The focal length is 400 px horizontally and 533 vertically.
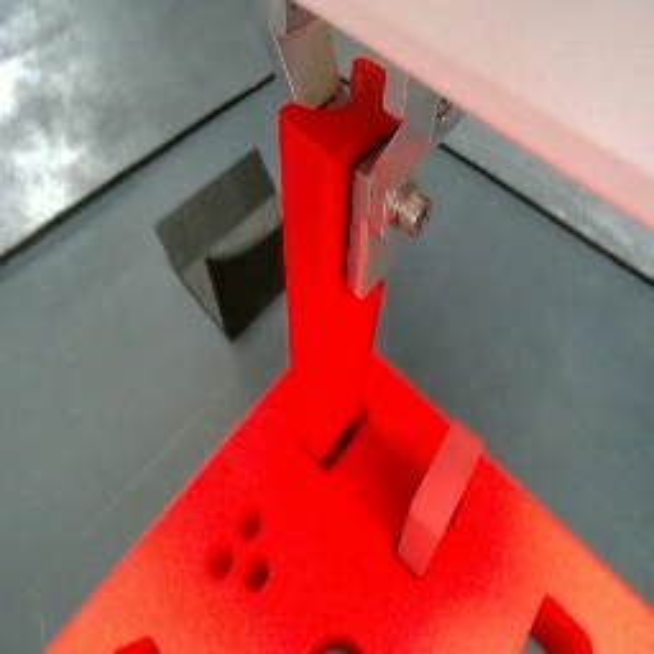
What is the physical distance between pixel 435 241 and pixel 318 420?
0.23m

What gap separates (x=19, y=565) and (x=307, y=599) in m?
0.20

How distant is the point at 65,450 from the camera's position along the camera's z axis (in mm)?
300

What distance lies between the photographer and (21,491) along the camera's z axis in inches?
11.29

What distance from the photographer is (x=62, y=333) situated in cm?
35.3

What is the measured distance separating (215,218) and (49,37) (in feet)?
0.78

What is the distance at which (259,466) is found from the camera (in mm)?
235

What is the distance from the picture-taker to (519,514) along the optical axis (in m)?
0.21

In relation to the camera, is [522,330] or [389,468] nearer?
[389,468]

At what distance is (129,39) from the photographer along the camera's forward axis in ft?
1.47

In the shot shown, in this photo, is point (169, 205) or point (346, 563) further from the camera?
point (169, 205)

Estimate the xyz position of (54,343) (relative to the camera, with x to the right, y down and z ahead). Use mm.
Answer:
(-232, 9, 348)

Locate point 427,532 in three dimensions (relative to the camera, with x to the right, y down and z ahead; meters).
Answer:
(0.046, 0.064, 0.168)

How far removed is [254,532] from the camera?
9.24 inches

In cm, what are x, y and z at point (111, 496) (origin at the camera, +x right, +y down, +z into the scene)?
(-14.8, 8.9, 28.2)

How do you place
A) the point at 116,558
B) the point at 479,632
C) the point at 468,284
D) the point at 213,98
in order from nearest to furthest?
the point at 479,632, the point at 116,558, the point at 468,284, the point at 213,98

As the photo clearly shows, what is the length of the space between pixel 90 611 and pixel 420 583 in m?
0.17

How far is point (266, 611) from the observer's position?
0.20 meters

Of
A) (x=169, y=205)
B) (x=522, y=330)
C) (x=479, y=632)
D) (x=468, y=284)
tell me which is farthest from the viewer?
(x=169, y=205)

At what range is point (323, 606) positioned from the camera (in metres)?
0.20

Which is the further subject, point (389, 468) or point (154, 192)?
point (154, 192)

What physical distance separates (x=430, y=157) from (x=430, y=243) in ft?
0.34

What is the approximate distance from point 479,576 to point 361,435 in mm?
82
